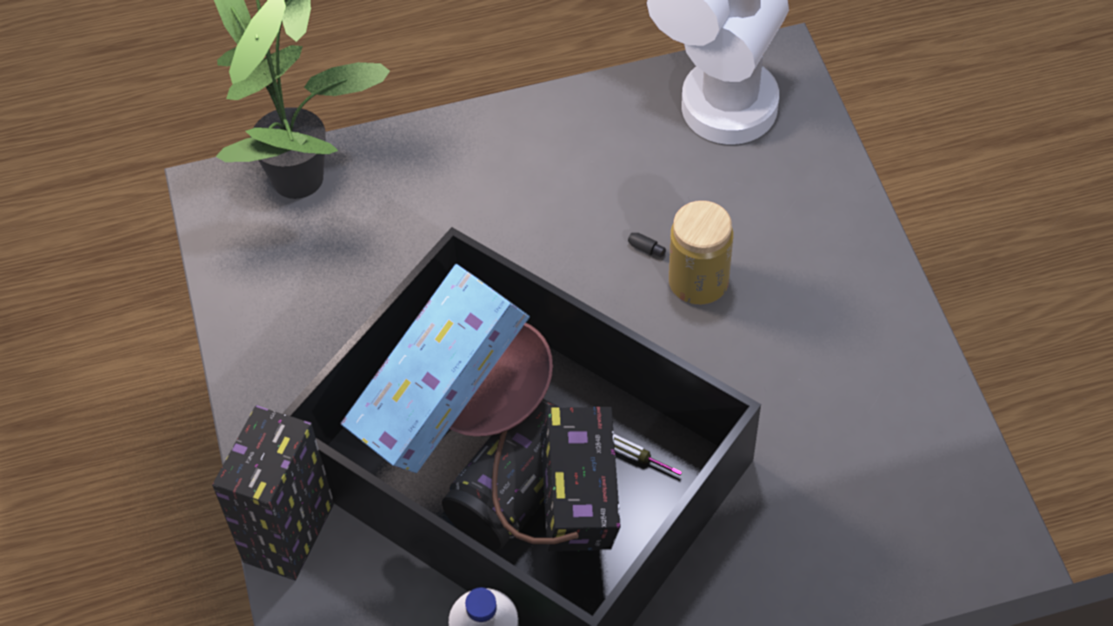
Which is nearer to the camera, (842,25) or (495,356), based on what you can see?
(495,356)

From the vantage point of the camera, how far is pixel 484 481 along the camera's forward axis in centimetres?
182.2

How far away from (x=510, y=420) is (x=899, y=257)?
527mm

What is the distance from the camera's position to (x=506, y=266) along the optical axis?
1933 millimetres

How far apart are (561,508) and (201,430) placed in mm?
1101

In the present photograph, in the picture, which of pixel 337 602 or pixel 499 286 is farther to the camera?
pixel 499 286

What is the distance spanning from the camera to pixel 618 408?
1966mm

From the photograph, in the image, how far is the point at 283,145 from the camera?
197.9 cm

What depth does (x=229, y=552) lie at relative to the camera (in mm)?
2586

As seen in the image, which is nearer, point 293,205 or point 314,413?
point 314,413

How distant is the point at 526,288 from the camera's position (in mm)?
1942

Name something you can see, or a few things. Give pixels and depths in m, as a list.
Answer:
- jar [512, 483]: 1.825 m

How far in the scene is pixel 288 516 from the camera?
1782 mm

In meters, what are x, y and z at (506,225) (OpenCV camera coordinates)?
(-0.059, -0.104, 2.111)

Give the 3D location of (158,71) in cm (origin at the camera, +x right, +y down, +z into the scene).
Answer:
(-69.2, -42.0, 309.9)

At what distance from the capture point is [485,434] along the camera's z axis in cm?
182.7

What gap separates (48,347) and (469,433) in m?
1.19

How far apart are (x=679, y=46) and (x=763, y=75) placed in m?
0.93
